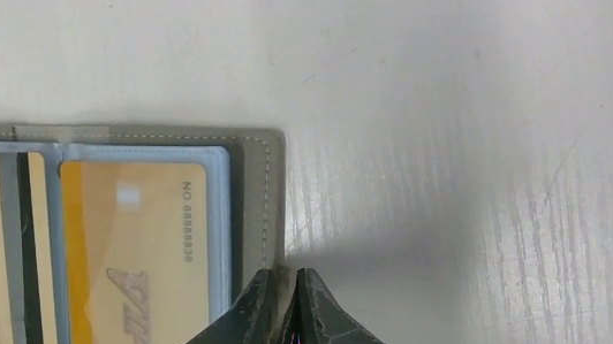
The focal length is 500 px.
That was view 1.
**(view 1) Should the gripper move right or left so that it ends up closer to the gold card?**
Left

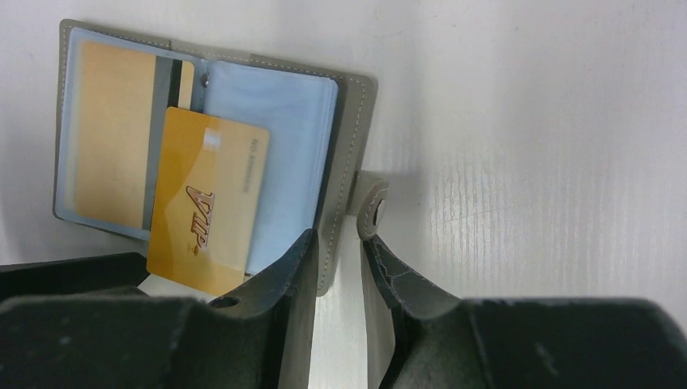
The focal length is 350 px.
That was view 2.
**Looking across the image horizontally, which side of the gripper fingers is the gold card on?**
Left

